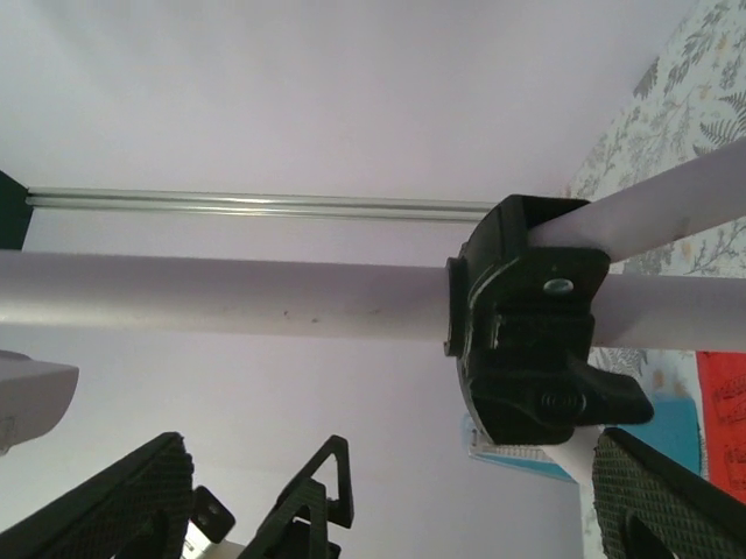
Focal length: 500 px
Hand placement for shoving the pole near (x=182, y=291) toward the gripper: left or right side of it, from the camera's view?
left

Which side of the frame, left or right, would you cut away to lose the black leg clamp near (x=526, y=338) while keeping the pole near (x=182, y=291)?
right

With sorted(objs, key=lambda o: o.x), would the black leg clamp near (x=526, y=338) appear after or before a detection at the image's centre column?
after

